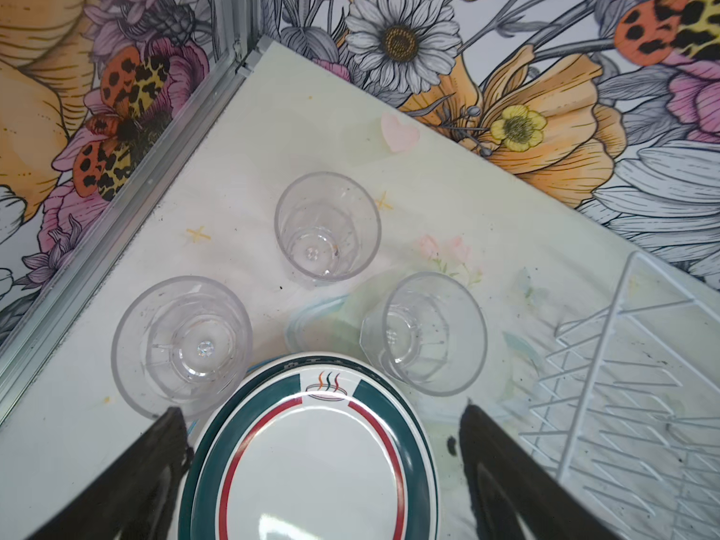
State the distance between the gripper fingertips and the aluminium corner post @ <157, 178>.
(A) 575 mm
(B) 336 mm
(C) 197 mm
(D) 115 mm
(B)

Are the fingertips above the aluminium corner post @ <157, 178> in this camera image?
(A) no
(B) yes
(A)

